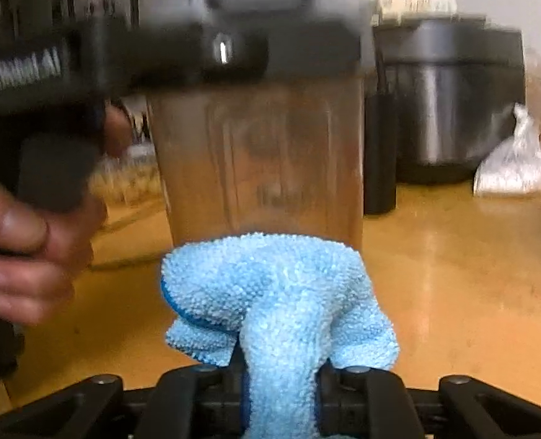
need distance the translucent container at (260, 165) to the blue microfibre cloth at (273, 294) 0.05 m.
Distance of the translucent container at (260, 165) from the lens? 0.15 m.
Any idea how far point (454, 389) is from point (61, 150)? 0.16 m.
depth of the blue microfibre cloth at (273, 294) 0.11 m.
